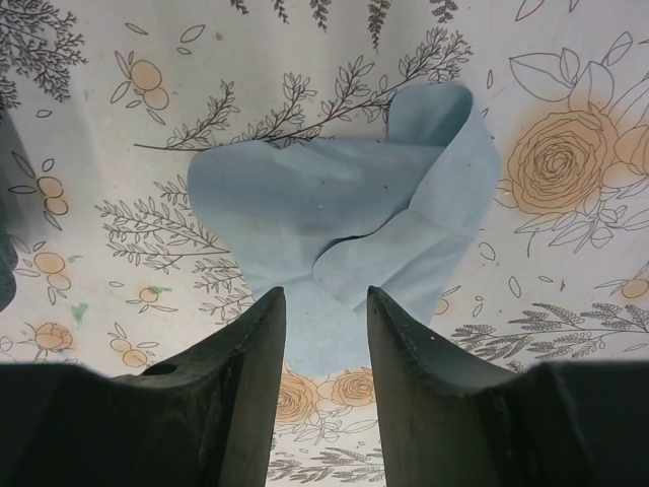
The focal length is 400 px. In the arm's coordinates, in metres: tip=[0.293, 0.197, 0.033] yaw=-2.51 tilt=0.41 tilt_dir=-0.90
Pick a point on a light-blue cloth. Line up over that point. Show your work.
Light-blue cloth: at (326, 218)
Going straight down, the gripper lands at: (325, 267)
Error right in the picture ≈ 0.000 m
Error up in the picture ≈ 0.024 m
Picture right, in the arm's axes = (cos(yaw), sin(yaw)) = (cos(-2.51), sin(-2.51)) = (-0.807, -0.590)
Picture up, in the arm's axes = (-sin(yaw), cos(yaw)) = (0.590, -0.807)
Move = error right * picture right + error up * picture up = 0.000 * (-0.807, -0.590) + 0.024 * (0.590, -0.807) = (0.014, -0.019) m
Goal = tip + move = (0.293, 0.197) + (0.014, -0.019) = (0.307, 0.178) m
Length of the move = sqrt(0.014^2 + (-0.019)^2) = 0.024 m
Lined up before moving (within 0.02 m)? 0.024 >= 0.02, so no
